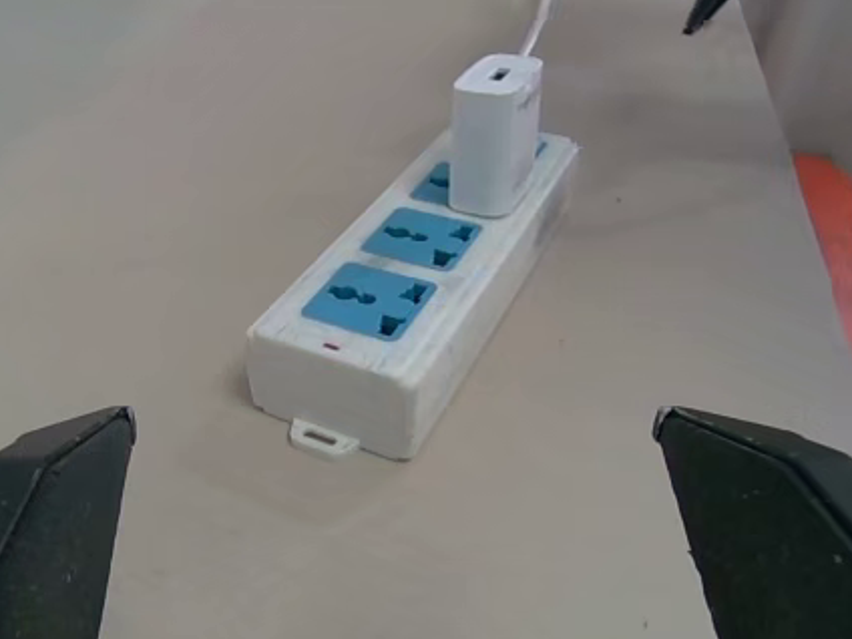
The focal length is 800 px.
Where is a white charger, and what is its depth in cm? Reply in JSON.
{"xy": [499, 91], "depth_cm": 25.8}
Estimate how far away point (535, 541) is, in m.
0.220
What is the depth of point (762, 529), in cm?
7.9
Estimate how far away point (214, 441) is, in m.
0.260
